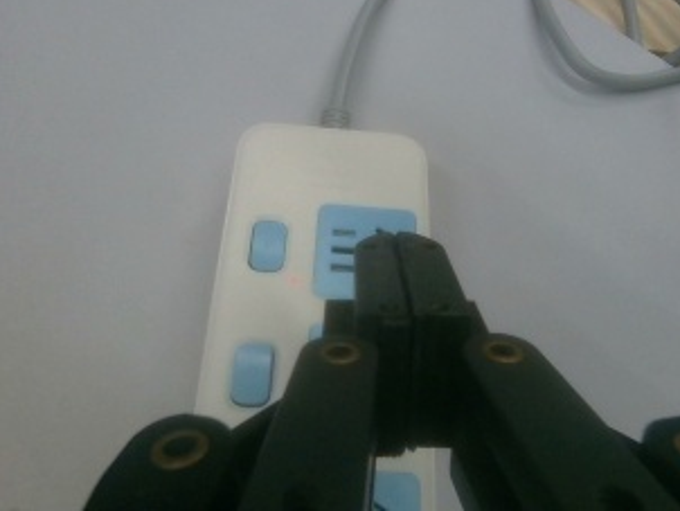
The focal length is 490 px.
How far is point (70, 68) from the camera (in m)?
0.219
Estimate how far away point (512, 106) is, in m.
0.234
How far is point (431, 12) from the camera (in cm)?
25.3
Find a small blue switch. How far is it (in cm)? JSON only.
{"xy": [253, 363], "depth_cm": 14.5}
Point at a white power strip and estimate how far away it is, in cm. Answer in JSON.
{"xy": [329, 183], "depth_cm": 17.5}
